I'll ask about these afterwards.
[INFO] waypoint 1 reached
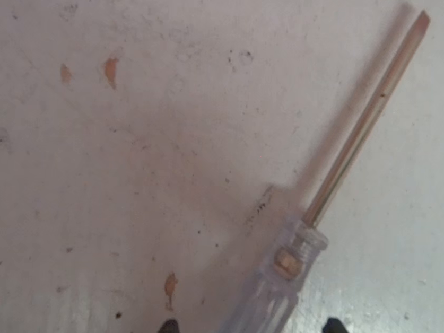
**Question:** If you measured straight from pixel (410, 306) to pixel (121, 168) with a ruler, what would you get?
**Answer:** 105 mm

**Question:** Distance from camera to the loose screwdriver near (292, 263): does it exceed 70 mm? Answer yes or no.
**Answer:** yes

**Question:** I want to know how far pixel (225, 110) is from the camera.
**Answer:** 109 mm

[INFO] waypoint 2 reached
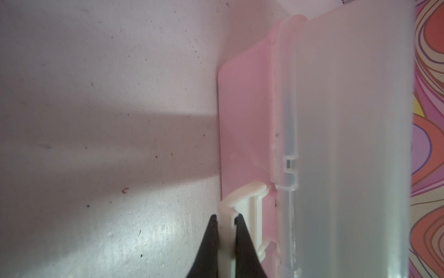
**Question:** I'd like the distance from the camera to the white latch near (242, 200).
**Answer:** 94 mm

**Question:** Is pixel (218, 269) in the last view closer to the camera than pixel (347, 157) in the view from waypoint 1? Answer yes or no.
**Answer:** yes

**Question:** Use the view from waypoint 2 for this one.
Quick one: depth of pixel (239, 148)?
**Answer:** 138 mm

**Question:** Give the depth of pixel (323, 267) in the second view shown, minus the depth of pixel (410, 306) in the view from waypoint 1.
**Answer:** -26 mm

